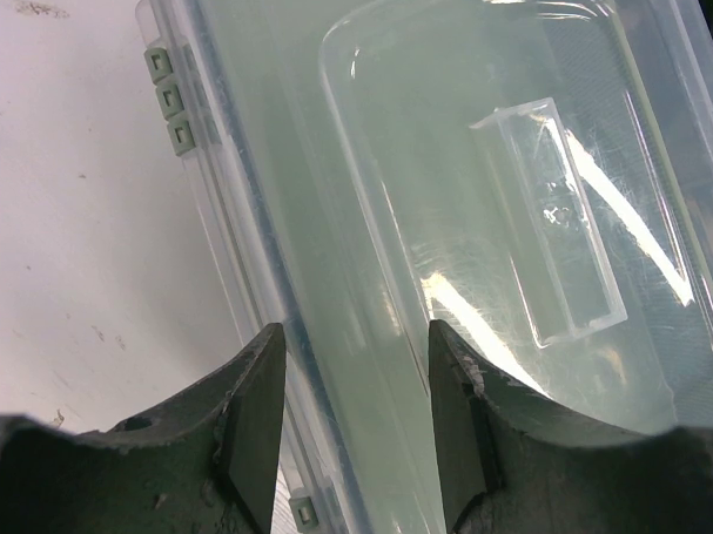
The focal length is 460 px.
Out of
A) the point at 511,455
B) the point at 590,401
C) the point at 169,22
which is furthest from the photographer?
the point at 590,401

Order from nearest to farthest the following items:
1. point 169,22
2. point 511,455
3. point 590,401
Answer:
point 511,455 < point 169,22 < point 590,401

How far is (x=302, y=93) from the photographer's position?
7.17 inches

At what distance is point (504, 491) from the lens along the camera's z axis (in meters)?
0.07

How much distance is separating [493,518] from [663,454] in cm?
4.4

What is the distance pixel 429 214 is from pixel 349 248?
0.04 meters

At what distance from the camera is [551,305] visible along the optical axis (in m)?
0.19

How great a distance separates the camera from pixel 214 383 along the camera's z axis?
3.68 inches

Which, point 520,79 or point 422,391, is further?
point 520,79

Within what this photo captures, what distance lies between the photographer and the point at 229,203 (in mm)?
167

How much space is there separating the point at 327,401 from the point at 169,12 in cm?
15.3

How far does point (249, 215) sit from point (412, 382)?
8.8 centimetres

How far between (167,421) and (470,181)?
0.499 feet

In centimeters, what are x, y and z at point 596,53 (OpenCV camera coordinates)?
(10.6, -9.5, 19.9)

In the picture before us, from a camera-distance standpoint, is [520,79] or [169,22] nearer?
[169,22]

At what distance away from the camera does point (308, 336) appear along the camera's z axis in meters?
0.17

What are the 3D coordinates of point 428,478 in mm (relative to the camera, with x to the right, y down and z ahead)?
(28, 82, 175)

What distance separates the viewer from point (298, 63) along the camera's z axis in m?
0.18

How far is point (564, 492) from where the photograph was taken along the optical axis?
5.2cm

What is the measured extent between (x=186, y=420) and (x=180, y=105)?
0.13 meters

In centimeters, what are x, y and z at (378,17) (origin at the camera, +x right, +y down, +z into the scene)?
(0.9, -10.4, 19.0)

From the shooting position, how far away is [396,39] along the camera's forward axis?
0.627 feet

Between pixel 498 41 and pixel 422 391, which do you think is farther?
pixel 498 41
